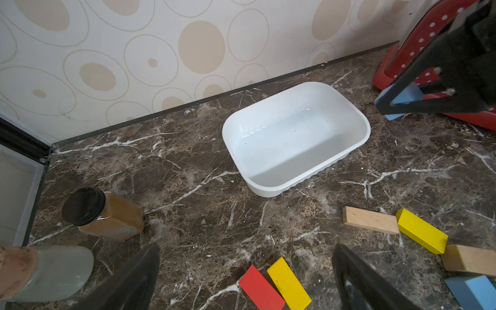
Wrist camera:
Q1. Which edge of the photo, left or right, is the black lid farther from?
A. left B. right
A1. B.

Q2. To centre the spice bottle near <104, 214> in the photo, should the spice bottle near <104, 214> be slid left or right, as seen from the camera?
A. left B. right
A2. B.

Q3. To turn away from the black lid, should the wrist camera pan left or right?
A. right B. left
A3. A.

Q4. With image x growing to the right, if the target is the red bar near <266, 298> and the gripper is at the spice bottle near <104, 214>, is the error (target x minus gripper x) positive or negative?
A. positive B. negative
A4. A.

